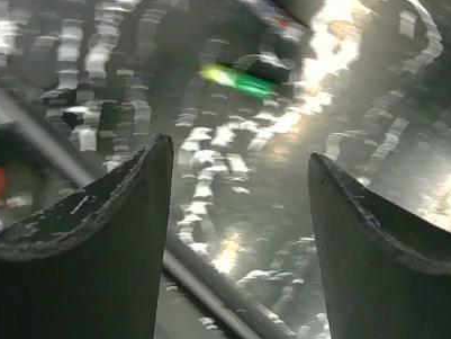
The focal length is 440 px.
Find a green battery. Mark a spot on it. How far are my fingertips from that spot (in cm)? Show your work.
Where the fingertips would meet: pixel (237, 168), depth ≈ 14.9 cm
Green battery: pixel (219, 74), depth ≈ 26.2 cm
Ahead = object depth − fingertip depth = 26.2 − 14.9 = 11.3 cm
Right of the fingertips ≈ -1.2 cm
Down from the fingertips ≈ -4.1 cm
Distance = √(ahead² + right² + down²) = √(11.3² + (-1.2)² + (-4.1)²) = 12.1 cm
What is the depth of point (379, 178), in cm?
23.0
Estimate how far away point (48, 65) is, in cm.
36.6
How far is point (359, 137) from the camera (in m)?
0.233
